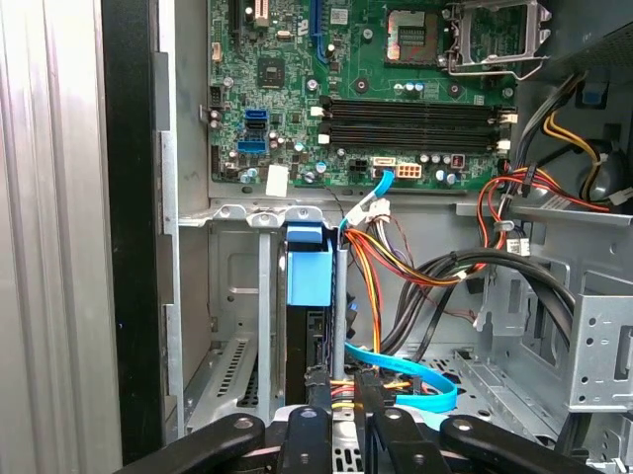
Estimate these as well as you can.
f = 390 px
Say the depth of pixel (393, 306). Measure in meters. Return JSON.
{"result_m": 0.349}
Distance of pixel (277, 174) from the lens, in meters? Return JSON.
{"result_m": 0.271}
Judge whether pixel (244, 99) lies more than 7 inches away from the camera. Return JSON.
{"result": true}
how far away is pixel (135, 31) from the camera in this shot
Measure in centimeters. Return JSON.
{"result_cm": 15.6}
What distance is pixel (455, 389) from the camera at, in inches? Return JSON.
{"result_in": 7.5}
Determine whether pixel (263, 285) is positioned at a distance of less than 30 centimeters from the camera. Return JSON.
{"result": true}
